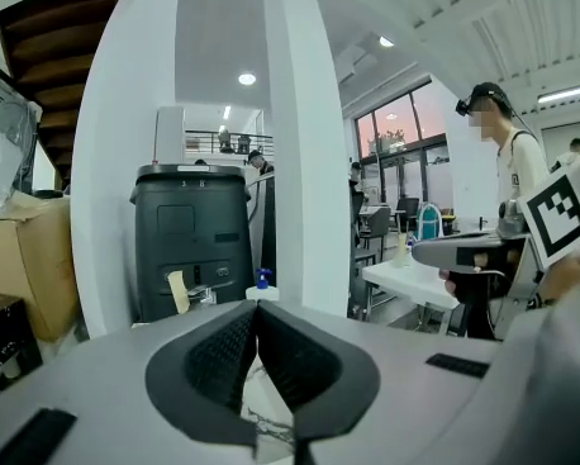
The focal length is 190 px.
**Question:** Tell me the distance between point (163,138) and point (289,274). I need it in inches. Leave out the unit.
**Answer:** 68.6

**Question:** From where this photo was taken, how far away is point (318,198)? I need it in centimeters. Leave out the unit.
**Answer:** 64.8

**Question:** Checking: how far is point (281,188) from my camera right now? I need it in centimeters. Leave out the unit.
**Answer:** 76.3

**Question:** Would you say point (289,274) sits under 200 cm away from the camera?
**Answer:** Yep

